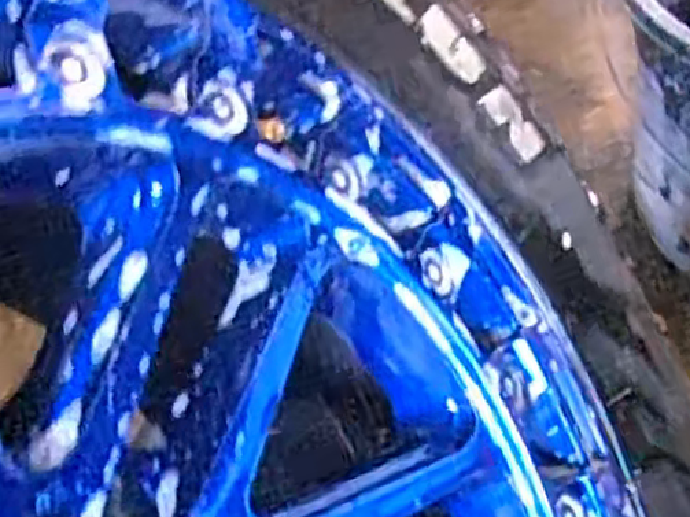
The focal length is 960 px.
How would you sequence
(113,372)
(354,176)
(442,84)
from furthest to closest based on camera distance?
(442,84)
(354,176)
(113,372)

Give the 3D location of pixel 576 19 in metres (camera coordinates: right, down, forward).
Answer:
(0.273, -0.280, 1.094)

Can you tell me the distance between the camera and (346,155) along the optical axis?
371 millimetres

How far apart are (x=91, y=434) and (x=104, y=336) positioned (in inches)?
1.15

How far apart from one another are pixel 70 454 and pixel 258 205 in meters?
0.10

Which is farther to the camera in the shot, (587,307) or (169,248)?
(587,307)

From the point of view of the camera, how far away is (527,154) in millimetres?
449

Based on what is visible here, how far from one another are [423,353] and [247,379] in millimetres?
78

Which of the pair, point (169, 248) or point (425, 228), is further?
point (425, 228)

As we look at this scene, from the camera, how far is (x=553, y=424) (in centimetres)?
43.0

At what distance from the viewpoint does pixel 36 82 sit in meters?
0.27

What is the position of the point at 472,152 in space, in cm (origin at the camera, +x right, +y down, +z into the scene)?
(5.7, -4.7, 42.8)

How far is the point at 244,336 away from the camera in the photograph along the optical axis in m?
0.36

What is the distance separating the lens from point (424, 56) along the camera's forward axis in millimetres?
415

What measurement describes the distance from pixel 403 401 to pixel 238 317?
0.08 m

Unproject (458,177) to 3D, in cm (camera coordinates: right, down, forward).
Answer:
(5.0, -3.5, 41.8)

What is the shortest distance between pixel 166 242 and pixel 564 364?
0.20m

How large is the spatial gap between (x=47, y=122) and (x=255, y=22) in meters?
0.10

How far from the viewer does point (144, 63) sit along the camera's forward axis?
33.1 cm

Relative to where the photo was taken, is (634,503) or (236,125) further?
(634,503)

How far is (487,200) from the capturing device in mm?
430

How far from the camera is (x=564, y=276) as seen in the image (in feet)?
1.48

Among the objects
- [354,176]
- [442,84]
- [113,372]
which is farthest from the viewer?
[442,84]
